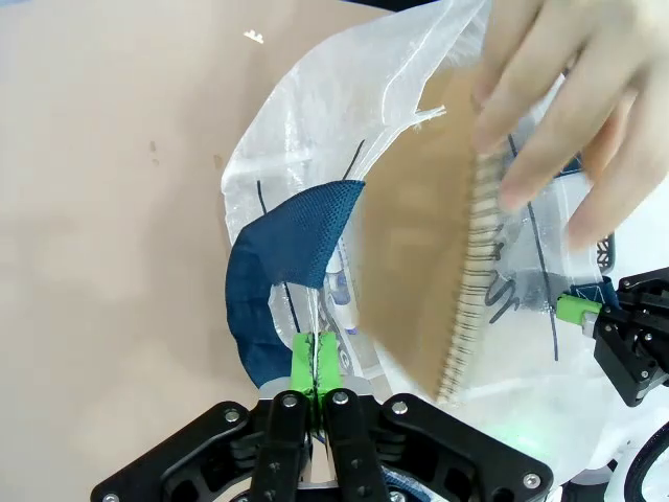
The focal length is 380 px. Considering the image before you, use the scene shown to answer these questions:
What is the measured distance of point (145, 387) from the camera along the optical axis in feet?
0.924

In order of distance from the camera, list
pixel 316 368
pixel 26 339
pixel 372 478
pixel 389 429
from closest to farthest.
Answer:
pixel 372 478 → pixel 389 429 → pixel 316 368 → pixel 26 339

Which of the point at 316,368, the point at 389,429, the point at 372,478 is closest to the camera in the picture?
the point at 372,478

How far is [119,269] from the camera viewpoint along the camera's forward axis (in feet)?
0.895

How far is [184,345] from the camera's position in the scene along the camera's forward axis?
30.1 centimetres

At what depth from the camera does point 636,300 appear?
0.181 metres

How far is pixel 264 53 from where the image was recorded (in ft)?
1.090

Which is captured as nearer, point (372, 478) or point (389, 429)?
point (372, 478)

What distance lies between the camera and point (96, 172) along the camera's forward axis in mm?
260

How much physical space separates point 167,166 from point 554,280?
12.12 inches

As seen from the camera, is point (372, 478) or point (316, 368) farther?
point (316, 368)

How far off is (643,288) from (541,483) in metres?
0.190

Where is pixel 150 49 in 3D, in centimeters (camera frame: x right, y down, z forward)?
(-17.6, -20.2, 27.4)

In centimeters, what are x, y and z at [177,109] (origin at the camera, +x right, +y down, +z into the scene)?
(-14.6, -14.3, 29.3)

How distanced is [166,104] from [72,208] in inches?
4.80

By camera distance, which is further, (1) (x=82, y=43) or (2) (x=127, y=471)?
(1) (x=82, y=43)

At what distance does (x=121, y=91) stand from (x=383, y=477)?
0.343 meters

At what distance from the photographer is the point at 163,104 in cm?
28.6

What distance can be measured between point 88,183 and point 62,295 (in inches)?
3.69

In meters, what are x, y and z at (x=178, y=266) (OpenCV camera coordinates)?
(-0.138, -0.004, 0.299)

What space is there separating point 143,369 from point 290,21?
0.374m

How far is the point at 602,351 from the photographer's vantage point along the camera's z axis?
17.6 cm

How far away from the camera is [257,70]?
0.329 meters
